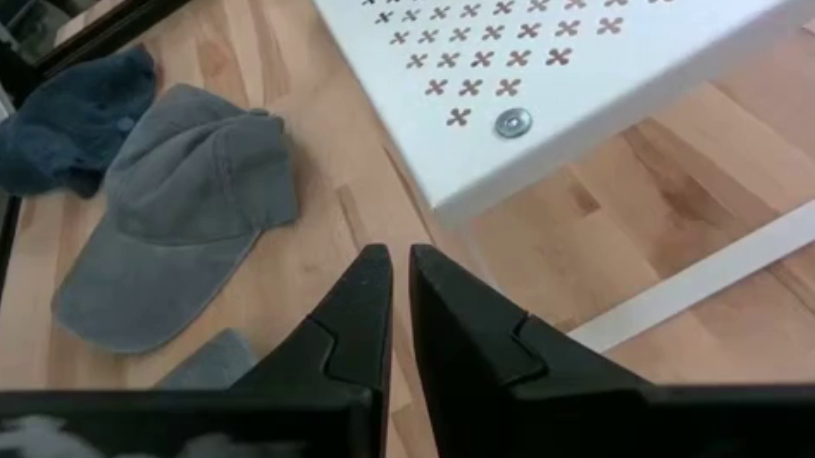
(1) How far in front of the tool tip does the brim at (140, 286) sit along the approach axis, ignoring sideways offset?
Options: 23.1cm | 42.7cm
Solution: 23.1cm
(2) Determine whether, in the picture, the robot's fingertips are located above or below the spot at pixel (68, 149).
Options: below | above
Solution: below
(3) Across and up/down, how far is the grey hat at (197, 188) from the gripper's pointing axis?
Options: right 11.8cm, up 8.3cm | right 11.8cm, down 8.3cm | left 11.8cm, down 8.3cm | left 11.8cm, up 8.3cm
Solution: left 11.8cm, down 8.3cm
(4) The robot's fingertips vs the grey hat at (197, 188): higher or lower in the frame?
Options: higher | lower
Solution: lower
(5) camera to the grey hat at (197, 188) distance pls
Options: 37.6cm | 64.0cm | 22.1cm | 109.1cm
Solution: 37.6cm
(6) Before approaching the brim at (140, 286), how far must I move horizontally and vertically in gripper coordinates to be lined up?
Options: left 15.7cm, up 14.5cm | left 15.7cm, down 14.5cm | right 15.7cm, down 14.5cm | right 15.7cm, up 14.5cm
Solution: left 15.7cm, down 14.5cm
